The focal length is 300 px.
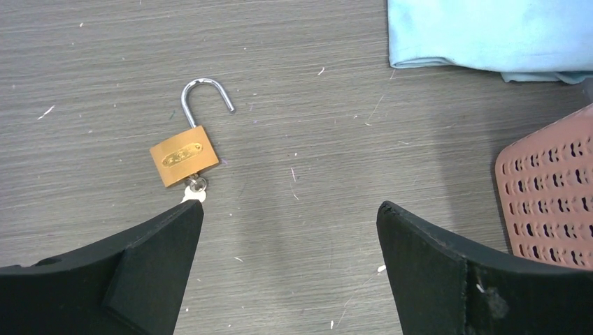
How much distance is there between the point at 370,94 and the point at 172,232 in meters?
0.32

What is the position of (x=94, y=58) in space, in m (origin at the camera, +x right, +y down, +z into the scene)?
(-0.250, -0.143, 0.378)

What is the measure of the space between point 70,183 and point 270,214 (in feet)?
0.78

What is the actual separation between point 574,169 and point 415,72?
19.9 centimetres

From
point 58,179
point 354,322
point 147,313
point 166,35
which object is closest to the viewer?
point 147,313

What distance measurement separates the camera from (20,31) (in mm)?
383

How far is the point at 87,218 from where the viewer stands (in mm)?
342

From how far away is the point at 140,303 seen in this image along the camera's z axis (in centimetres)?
9.1

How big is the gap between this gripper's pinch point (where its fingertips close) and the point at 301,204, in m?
0.20

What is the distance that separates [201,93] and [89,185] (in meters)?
0.17

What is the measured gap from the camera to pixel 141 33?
0.39 metres

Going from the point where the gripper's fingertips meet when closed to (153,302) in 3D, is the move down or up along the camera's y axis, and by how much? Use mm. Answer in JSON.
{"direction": "down", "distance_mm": 26}

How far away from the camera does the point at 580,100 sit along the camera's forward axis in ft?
1.24

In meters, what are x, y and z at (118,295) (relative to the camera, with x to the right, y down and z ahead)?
(-0.046, 0.033, 0.079)

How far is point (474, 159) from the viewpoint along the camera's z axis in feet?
1.19

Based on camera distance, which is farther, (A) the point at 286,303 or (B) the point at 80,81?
(B) the point at 80,81

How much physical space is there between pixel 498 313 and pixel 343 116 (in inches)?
12.67

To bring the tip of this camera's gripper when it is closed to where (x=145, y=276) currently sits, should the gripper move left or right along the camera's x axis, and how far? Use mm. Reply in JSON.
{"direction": "left", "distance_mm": 43}

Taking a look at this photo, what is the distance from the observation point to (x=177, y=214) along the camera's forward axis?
0.395ft

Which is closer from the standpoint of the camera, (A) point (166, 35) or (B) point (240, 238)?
(B) point (240, 238)

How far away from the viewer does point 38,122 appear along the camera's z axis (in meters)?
0.36

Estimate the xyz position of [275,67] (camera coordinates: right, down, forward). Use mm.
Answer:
(-22, -131, 379)

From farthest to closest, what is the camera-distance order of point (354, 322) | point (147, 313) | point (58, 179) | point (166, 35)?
1. point (166, 35)
2. point (58, 179)
3. point (354, 322)
4. point (147, 313)

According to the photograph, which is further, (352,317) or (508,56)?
(508,56)

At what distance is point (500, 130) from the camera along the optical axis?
1.208 ft

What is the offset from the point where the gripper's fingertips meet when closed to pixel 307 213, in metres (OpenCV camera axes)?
(0.020, 0.031, 0.198)

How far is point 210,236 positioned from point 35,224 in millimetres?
200
